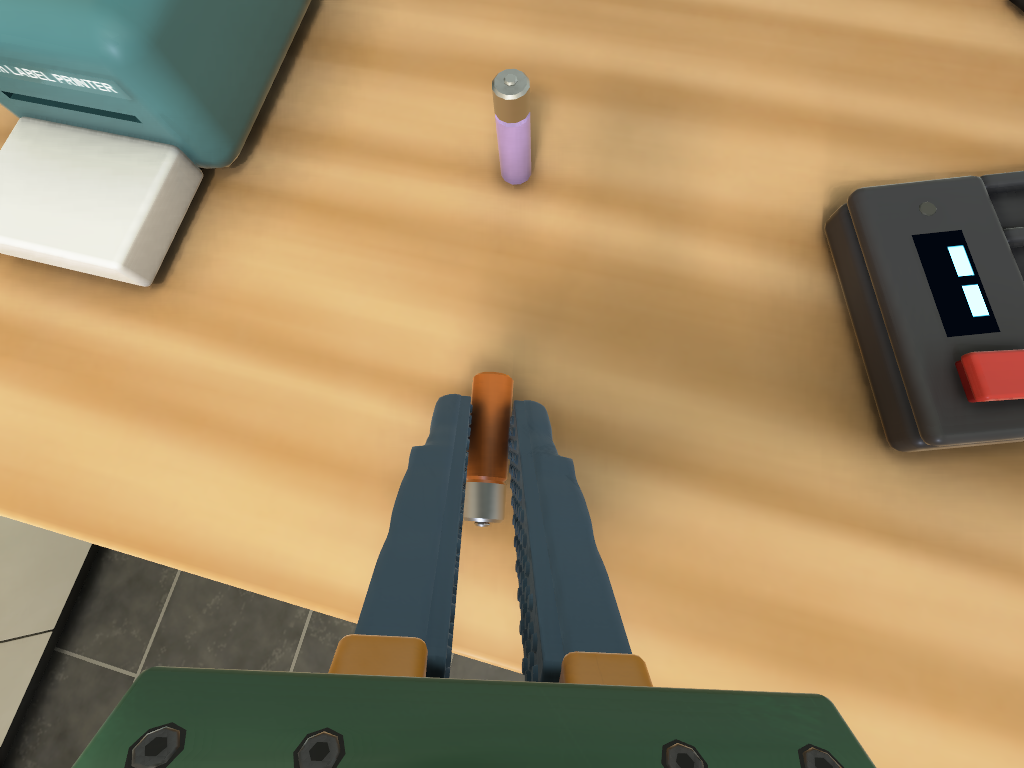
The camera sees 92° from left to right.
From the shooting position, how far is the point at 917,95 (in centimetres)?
22.6

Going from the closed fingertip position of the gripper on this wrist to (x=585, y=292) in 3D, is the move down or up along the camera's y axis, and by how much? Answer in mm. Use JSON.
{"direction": "up", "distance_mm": 51}

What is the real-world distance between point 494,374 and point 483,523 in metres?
0.05

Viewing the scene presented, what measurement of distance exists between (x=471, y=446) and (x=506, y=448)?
0.46 inches

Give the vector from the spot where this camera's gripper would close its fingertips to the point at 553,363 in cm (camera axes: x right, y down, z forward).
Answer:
(2.4, -2.1, 3.4)

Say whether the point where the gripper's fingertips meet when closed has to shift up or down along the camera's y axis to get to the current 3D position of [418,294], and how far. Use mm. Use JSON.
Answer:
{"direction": "up", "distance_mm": 51}

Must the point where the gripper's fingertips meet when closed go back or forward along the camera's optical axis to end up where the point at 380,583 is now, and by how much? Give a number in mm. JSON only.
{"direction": "back", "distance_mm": 85}

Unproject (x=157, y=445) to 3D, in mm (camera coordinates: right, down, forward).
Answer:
(-145, 25, 201)

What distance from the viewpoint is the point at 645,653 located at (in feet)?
0.56

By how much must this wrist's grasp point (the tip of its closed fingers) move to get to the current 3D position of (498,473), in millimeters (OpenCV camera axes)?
(3, 17, -9)

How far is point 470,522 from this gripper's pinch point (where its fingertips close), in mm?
45

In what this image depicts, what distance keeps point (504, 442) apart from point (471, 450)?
0.037 feet

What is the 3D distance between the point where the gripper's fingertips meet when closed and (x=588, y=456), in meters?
0.05

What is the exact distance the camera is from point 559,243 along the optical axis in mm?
216

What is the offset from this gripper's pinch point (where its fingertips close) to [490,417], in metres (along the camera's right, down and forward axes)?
(0.000, -0.001, -0.006)

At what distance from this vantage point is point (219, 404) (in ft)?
0.67

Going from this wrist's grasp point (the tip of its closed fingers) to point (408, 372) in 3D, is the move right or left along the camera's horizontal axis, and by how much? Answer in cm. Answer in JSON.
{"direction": "left", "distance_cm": 3.5}

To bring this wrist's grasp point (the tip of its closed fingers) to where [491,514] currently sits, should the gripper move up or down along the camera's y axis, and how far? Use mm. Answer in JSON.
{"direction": "down", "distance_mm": 29}

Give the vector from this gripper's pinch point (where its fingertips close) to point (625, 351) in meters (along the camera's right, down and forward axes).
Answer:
(0.054, -0.026, 0.034)

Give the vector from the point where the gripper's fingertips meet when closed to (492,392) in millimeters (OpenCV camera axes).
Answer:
(1, -9, -4)
